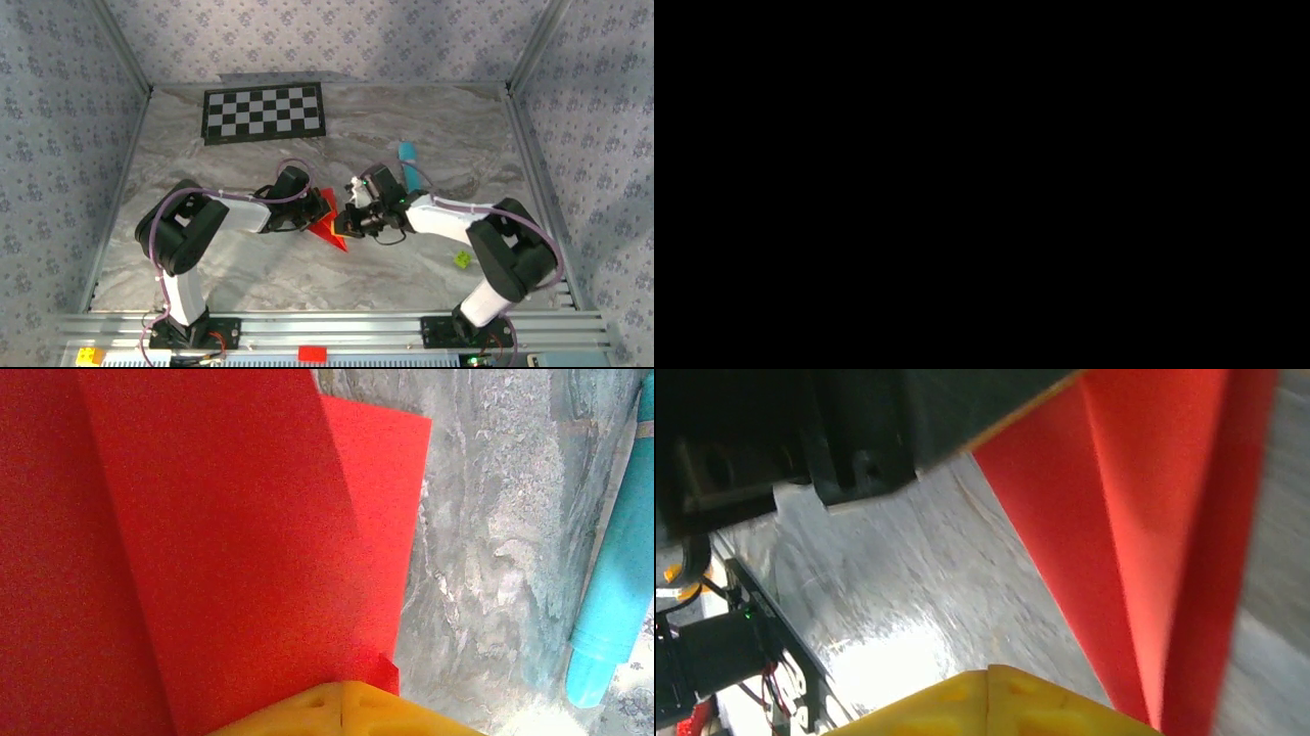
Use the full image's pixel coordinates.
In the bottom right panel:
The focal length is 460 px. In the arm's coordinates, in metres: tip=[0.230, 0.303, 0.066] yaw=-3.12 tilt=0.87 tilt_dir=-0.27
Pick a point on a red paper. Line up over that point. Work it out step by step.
Red paper: at (1157, 494)
Where the gripper would land: (1126, 616)
Error right in the image ≈ 0.008 m
Error up in the image ≈ 0.035 m
Image right, in the arm's axes = (cos(yaw), sin(yaw)) = (cos(-3.12), sin(-3.12)) = (-1.000, -0.022)
Image up, in the arm's axes = (-sin(yaw), cos(yaw)) = (0.022, -1.000)
Move = error right × image right + error up × image up = 0.008 × (-1.000, -0.022) + 0.035 × (0.022, -1.000) = (-0.007, -0.035) m
Goal = tip + move = (0.230, 0.303) + (-0.007, -0.035) = (0.223, 0.268) m
Distance to move = √((-0.007)² + (-0.035)²) = 0.036 m
Lined up before the move (within 0.02 m)? 0.036 ≥ 0.02, so no
